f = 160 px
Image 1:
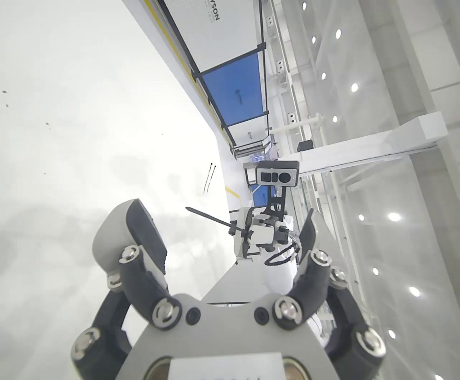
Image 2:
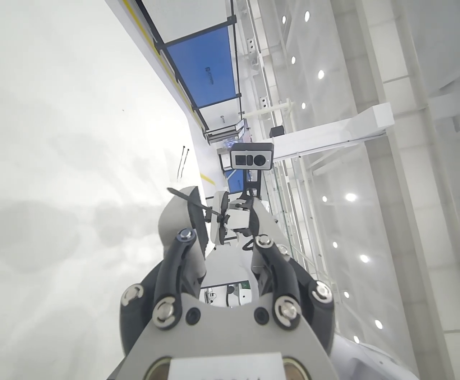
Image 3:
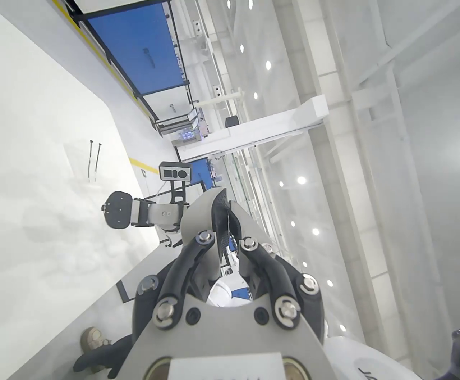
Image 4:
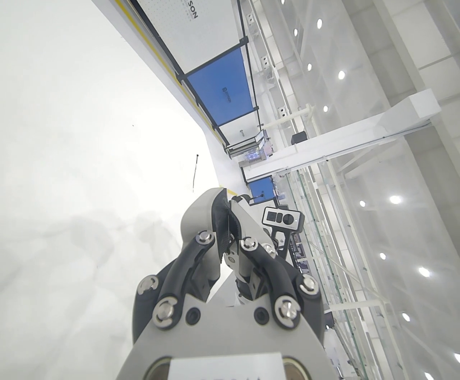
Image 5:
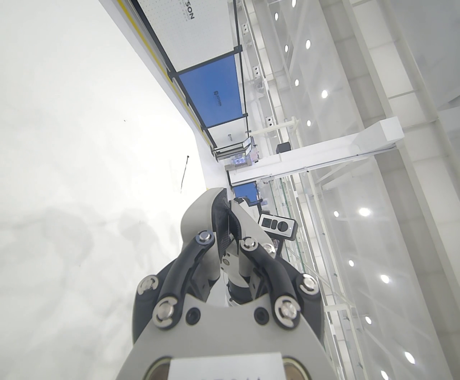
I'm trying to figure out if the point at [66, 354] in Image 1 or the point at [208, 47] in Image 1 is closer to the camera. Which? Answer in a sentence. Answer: Of the point at [66, 354] in Image 1 and the point at [208, 47] in Image 1, the shallower in depth is the point at [66, 354] in Image 1.
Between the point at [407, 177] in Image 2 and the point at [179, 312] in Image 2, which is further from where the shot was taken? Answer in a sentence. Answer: Ranking the point at [179, 312] in Image 2 and the point at [407, 177] in Image 2 by depth, the farther comes out as the point at [407, 177] in Image 2.
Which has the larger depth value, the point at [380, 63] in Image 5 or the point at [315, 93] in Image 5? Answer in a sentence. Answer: Given the point at [380, 63] in Image 5 and the point at [315, 93] in Image 5, the farther one from the lens is the point at [315, 93] in Image 5.
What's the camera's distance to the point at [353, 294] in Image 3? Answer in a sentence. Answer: The point at [353, 294] in Image 3 appears at a camera distance of 310 cm.
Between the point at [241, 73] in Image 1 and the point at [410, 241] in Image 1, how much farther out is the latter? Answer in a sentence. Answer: Compared with the point at [241, 73] in Image 1, the point at [410, 241] in Image 1 is farther from the lens by 87 cm.
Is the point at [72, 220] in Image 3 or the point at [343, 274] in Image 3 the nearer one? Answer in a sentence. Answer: Comparing the point at [72, 220] in Image 3 and the point at [343, 274] in Image 3, the smaller distance from the camera belongs to the point at [72, 220] in Image 3.
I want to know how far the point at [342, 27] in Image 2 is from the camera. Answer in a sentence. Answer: The point at [342, 27] in Image 2 is at a depth of 279 cm.
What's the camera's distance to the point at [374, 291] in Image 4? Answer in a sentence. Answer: Along the camera's viewing axis, the point at [374, 291] in Image 4 is 352 cm out.
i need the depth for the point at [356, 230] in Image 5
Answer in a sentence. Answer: The distance between the lens and the point at [356, 230] in Image 5 is 336 cm.
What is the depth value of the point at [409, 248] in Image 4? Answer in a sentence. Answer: The z-distance from the camera to the point at [409, 248] in Image 4 is 280 cm.
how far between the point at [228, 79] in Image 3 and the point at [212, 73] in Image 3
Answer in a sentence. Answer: Measured in 3D, the distance from the point at [228, 79] in Image 3 to the point at [212, 73] in Image 3 is 54 cm.
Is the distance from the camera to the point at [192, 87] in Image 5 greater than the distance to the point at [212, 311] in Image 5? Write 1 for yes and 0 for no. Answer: 1
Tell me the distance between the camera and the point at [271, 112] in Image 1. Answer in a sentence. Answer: In camera coordinates, the point at [271, 112] in Image 1 has a depth of 397 cm.
